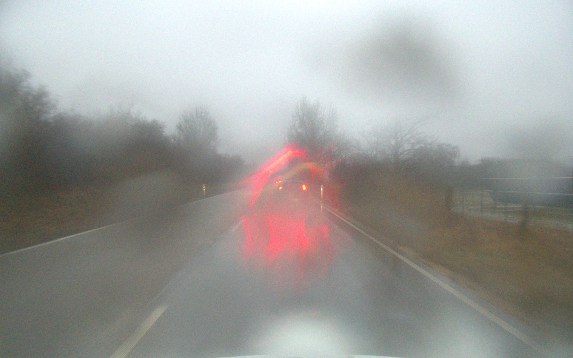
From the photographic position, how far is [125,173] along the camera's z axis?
2983 centimetres

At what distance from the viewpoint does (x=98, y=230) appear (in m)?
13.7

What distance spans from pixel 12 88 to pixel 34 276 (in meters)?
15.8

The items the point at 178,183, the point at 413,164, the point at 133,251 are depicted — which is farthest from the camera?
the point at 178,183

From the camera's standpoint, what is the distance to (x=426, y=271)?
812 cm

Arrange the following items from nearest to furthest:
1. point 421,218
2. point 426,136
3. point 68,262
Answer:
point 68,262, point 421,218, point 426,136

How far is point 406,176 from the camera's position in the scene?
1080 inches

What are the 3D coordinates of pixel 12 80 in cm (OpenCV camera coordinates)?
(-1168, -382, 2023)

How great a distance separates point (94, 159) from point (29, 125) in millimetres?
4910

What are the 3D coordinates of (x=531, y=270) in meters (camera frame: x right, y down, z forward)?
(4.38, 1.64, 8.76)

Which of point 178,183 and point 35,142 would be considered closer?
point 35,142

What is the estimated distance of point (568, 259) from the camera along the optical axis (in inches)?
439

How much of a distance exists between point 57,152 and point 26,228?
7.04m

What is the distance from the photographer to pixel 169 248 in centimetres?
1029

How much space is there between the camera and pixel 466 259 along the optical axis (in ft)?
30.5

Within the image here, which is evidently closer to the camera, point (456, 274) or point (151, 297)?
point (151, 297)

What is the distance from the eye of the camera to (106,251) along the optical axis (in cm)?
992

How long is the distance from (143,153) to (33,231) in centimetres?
1807

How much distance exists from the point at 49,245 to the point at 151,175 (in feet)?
81.8

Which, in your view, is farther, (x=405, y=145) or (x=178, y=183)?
(x=178, y=183)

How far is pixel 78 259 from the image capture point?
8.86 metres

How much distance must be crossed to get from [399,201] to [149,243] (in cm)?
1854

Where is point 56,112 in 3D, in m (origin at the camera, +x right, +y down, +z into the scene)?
(-11.63, -2.99, 23.85)
